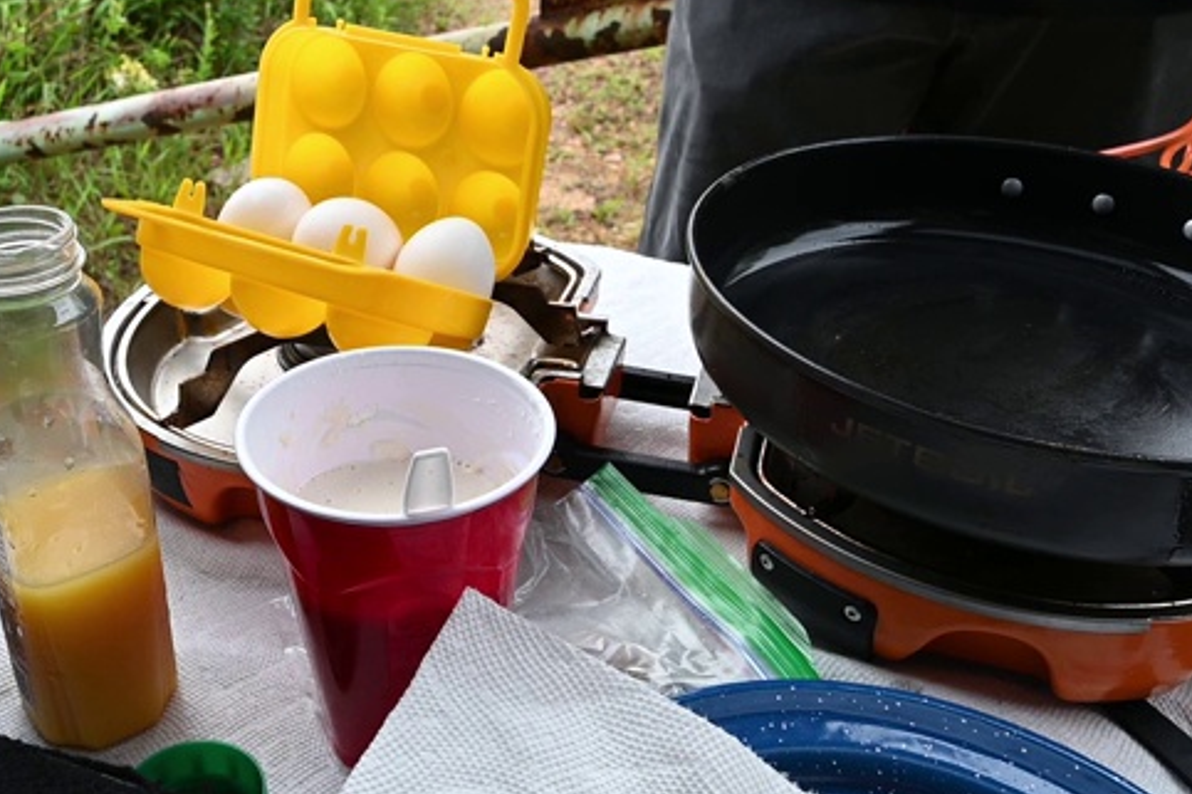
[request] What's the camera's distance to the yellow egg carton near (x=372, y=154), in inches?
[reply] approximately 25.3 inches
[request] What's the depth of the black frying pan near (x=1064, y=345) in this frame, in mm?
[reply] approximately 542 millimetres
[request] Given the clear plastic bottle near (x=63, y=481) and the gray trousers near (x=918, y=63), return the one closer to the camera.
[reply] the clear plastic bottle
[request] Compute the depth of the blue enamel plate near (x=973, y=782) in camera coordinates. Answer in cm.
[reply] approximately 44.3 centimetres
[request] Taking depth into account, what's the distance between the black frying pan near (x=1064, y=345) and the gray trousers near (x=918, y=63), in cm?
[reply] approximately 29.4 centimetres
